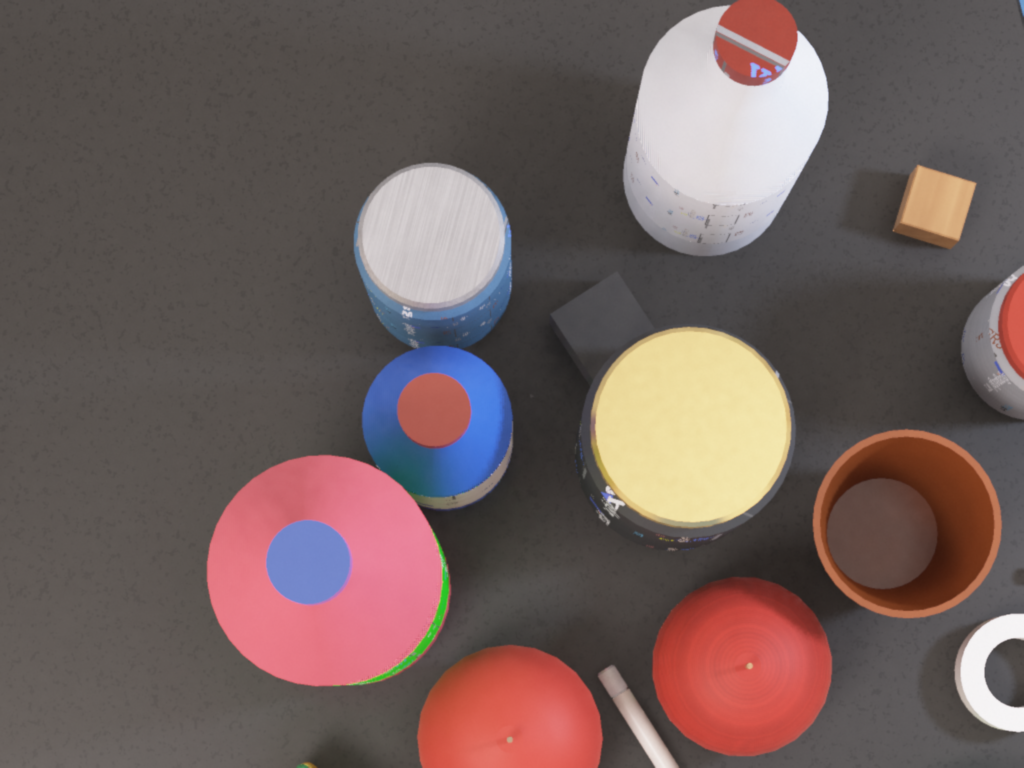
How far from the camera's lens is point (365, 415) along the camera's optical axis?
1.258 m

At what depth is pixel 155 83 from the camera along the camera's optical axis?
1.391 meters

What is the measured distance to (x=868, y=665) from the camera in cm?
136.4

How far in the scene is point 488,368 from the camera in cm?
126.1

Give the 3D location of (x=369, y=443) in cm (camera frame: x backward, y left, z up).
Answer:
(-125.7, 6.0, -2.5)

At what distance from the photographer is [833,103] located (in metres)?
1.390

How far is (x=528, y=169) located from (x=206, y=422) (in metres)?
0.190

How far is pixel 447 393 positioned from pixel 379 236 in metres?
0.075

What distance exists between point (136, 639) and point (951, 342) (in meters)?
0.400

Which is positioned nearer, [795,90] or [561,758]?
[795,90]

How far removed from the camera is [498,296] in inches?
50.71

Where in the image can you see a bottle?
(723, 126)

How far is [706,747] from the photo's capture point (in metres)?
1.317

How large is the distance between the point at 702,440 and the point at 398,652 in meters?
0.172

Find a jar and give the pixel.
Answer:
(684, 436)

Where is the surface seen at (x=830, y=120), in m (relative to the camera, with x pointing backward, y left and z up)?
(-1.389, -0.149, 0.123)

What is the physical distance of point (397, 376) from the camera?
1.248 metres

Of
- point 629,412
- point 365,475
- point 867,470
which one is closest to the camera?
point 365,475

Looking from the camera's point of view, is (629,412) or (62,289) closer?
(629,412)
